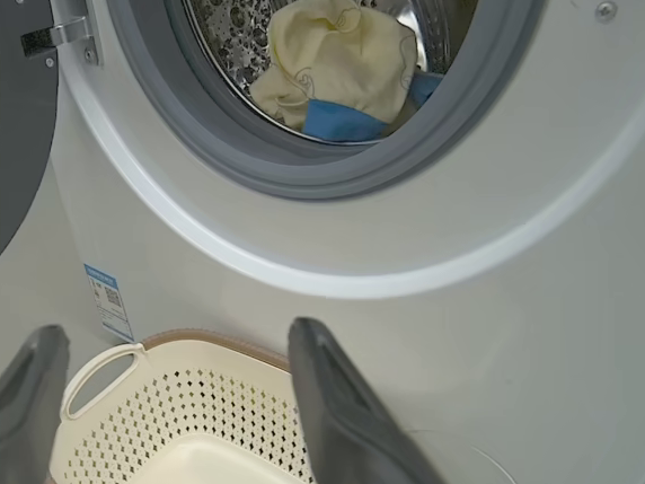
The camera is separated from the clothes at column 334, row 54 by 481 mm.
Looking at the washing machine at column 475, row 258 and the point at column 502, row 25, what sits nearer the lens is the point at column 502, row 25.
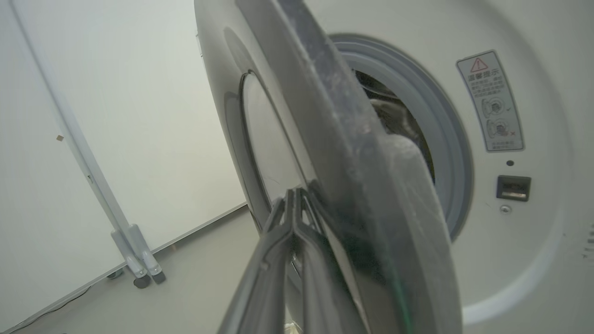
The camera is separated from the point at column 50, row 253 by 840 mm.
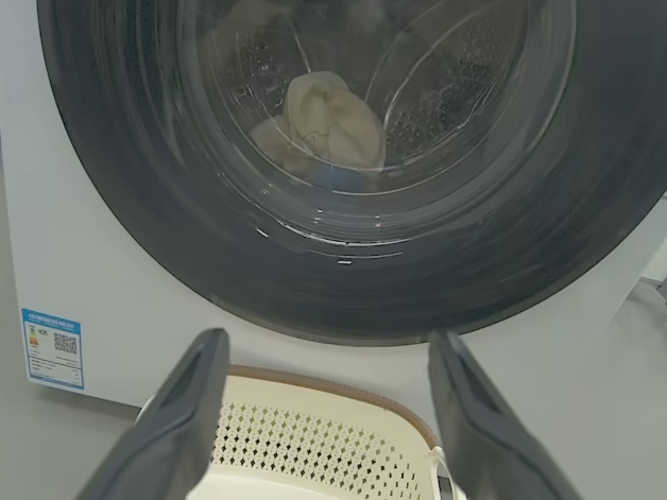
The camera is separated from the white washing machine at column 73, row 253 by 498 mm.
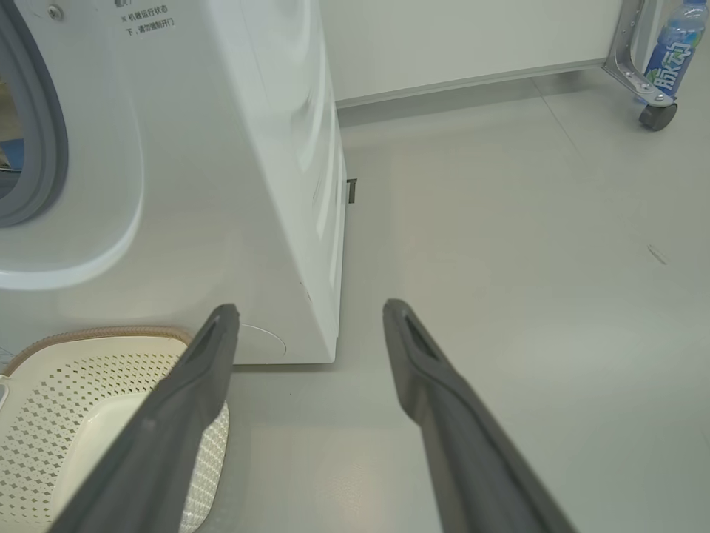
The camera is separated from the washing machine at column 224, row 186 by 253 mm.
